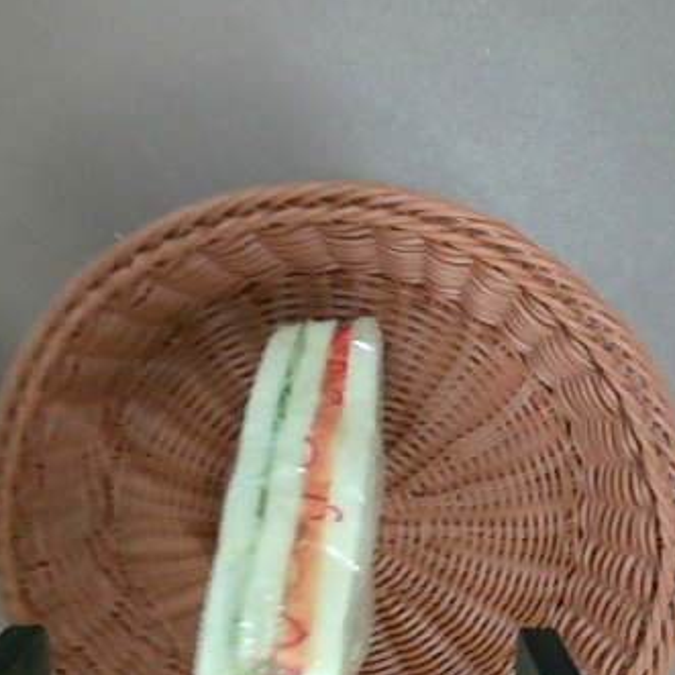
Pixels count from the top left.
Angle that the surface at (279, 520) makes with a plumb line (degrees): 45
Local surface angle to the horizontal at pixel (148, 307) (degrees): 55
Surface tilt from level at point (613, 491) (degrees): 60
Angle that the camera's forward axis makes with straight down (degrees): 11
